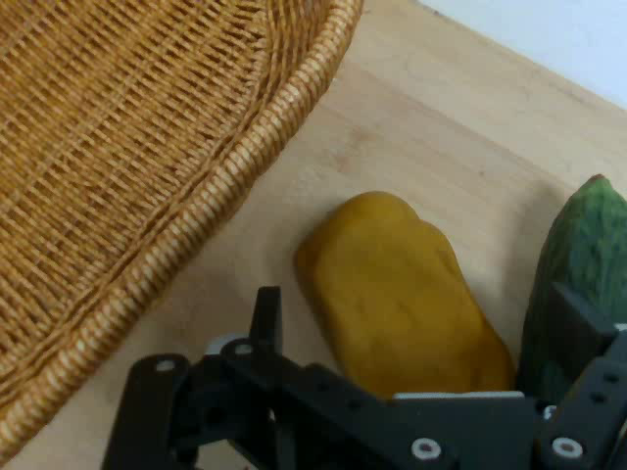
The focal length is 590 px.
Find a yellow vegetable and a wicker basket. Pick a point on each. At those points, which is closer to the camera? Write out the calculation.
Yellow vegetable: at (406, 327), depth ≈ 18.2 cm
Wicker basket: at (147, 112), depth ≈ 26.1 cm
Comparison: 18.2 < 26.1
Closer: yellow vegetable
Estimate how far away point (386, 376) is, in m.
0.178
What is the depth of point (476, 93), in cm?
26.2
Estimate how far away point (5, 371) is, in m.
0.224
